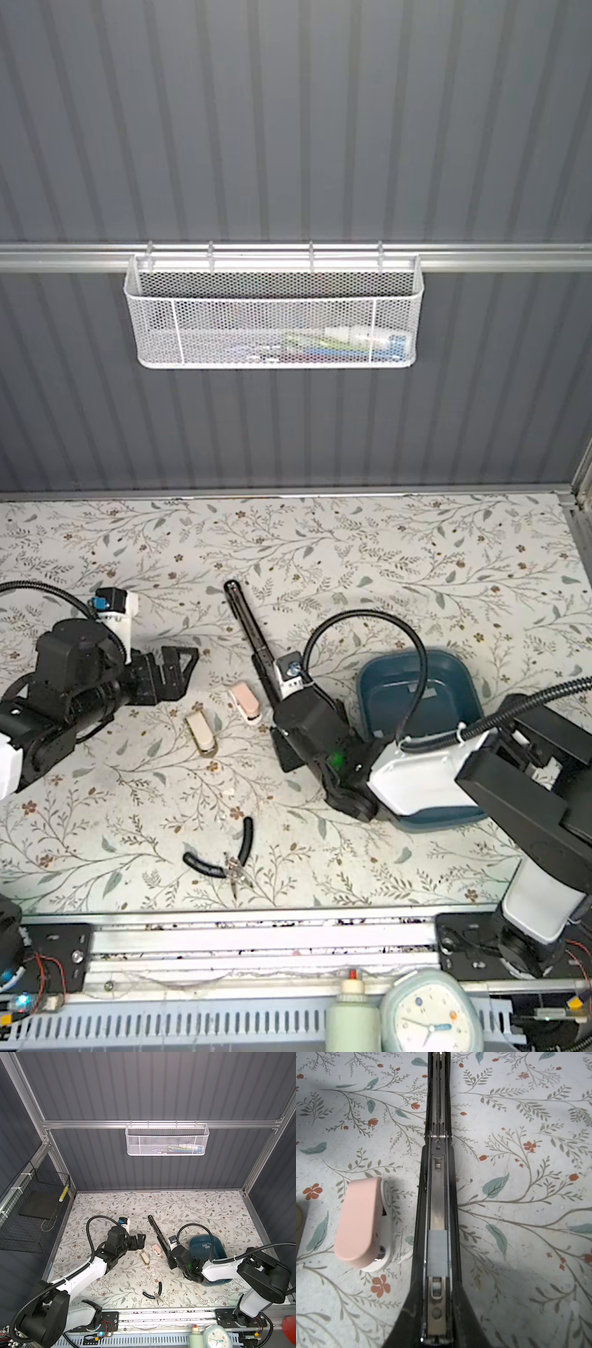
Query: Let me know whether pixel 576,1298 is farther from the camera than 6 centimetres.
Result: Yes.
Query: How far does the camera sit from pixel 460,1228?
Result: 14 centimetres.
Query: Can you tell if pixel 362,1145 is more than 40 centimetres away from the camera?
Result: No.
